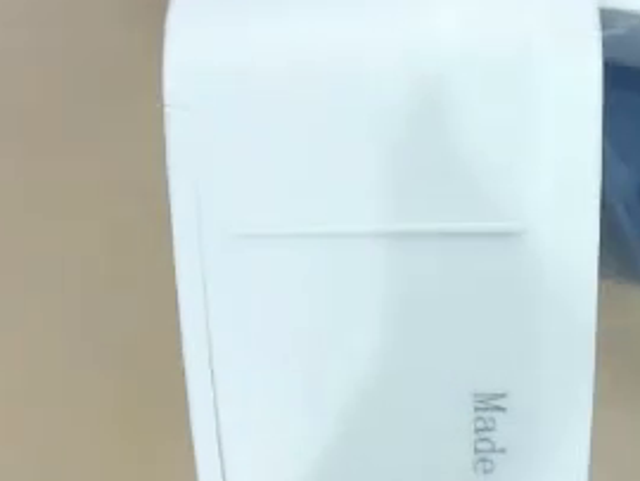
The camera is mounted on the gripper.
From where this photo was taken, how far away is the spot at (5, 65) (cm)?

29.9

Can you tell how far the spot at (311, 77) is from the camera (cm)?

8.8

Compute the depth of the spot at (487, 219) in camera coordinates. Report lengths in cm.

8.8

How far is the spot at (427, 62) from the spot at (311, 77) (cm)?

1.2

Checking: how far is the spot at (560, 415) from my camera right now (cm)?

9.3

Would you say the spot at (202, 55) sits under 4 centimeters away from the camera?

No

